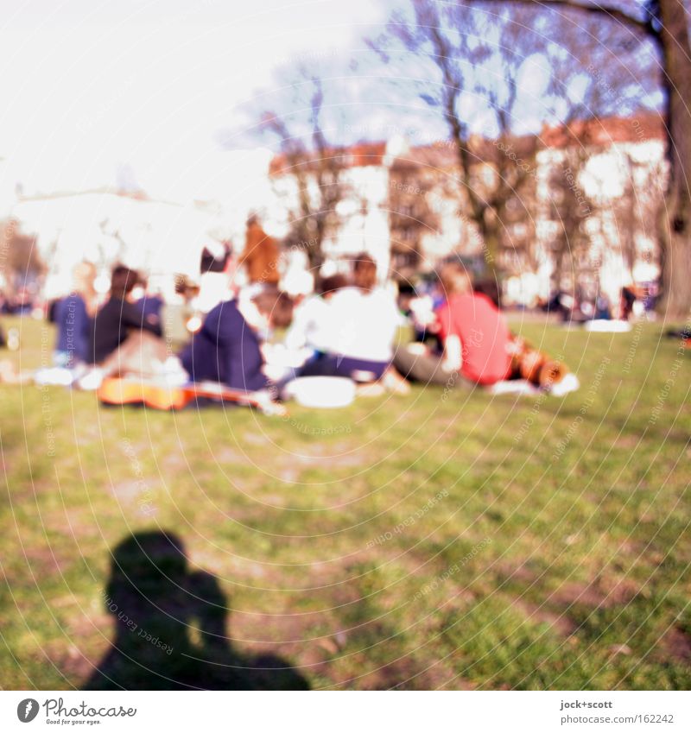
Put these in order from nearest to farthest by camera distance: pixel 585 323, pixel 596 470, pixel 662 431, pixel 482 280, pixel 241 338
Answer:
1. pixel 596 470
2. pixel 662 431
3. pixel 241 338
4. pixel 482 280
5. pixel 585 323

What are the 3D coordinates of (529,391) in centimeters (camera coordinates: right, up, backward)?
(207, -28, -892)

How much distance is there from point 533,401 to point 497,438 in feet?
5.76

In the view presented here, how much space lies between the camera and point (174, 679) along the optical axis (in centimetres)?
307

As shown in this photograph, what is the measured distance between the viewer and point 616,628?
3.26m

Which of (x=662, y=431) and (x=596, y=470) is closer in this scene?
(x=596, y=470)

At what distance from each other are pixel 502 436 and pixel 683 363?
5.48m

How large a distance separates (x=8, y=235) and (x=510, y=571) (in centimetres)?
316

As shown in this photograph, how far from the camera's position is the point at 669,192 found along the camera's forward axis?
9.97 metres

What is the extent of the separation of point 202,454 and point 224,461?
258 mm

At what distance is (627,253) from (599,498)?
12.1m

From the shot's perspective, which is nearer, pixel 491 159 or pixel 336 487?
pixel 336 487

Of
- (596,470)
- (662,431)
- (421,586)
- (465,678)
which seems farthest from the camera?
(662,431)

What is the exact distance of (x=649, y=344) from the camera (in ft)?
45.1

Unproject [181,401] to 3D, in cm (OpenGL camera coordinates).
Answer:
(-173, -36, -835)

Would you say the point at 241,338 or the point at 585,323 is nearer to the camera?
the point at 241,338

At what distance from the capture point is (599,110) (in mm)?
7195

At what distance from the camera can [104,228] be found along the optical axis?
33.4 ft

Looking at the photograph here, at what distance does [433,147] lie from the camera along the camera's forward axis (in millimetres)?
8188

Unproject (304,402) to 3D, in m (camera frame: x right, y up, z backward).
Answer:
(-0.46, -0.41, -8.95)

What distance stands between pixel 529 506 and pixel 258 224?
894cm

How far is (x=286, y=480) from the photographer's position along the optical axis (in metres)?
5.69

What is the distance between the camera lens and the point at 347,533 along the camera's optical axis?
14.9ft
